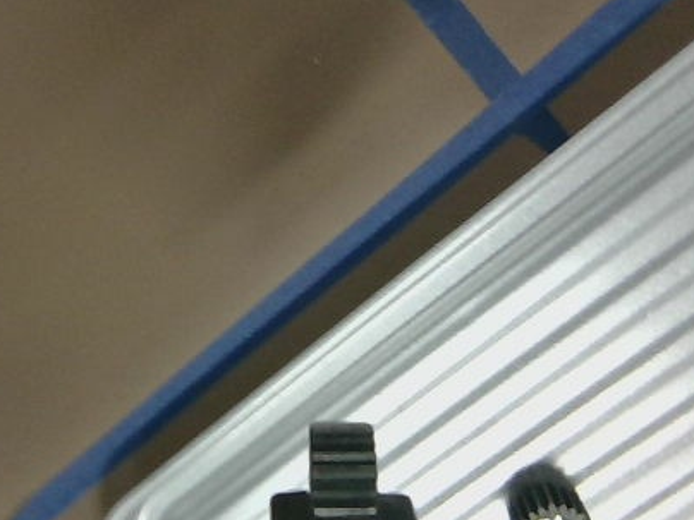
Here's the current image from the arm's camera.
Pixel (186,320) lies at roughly 226 millimetres from the camera.
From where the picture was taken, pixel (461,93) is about 207 millimetres away.
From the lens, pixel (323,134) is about 210 millimetres away.
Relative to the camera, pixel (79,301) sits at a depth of 224 millimetres.
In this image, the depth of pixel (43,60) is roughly 204 millimetres.
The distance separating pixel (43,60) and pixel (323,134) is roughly 76 millimetres.
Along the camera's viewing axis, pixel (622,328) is 223 millimetres out.
